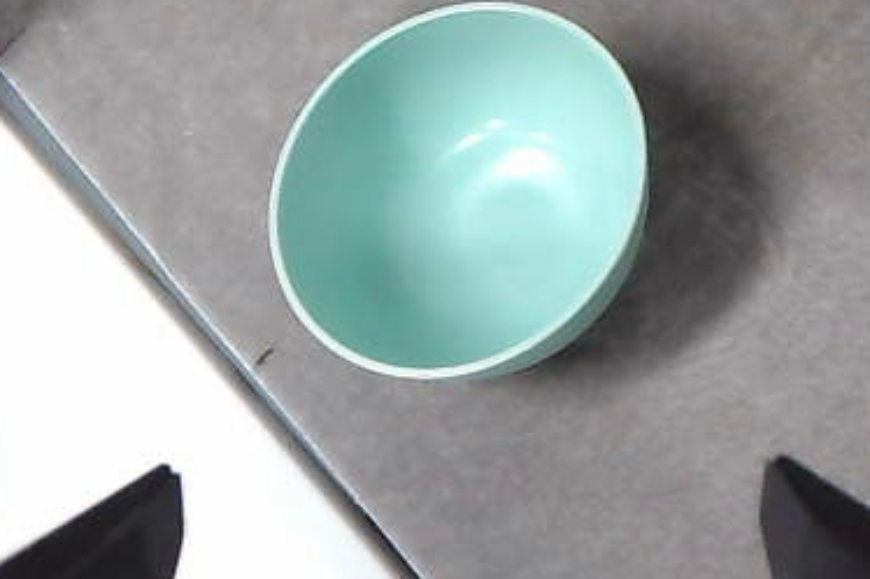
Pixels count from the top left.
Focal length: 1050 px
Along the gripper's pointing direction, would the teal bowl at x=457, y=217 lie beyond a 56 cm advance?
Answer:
no
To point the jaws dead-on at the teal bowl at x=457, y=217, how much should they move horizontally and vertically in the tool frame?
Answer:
left: 0.6 cm and down: 5.1 cm
